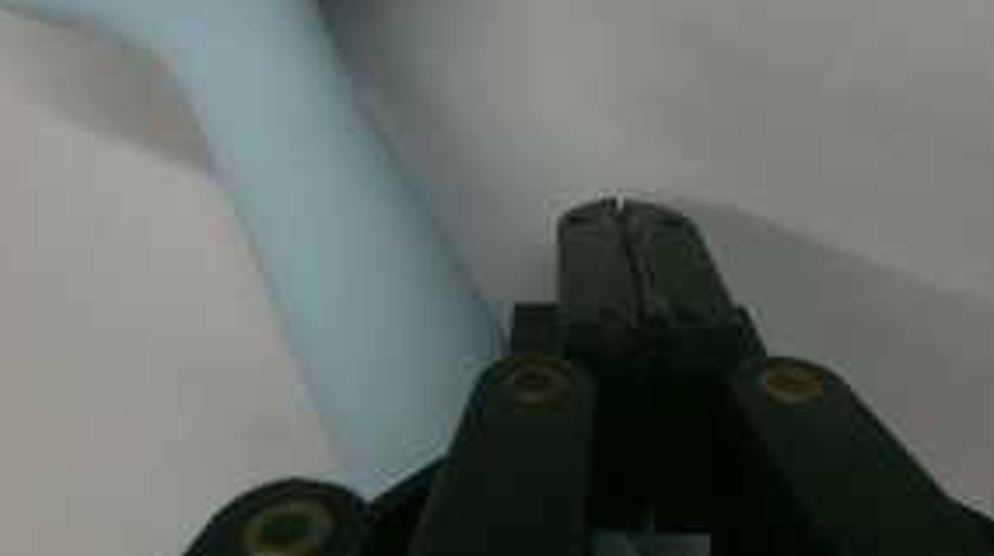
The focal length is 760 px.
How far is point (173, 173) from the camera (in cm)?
12.6
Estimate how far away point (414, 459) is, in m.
0.07
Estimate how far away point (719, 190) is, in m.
0.11
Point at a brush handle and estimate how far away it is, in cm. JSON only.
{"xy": [383, 312], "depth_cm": 7.8}
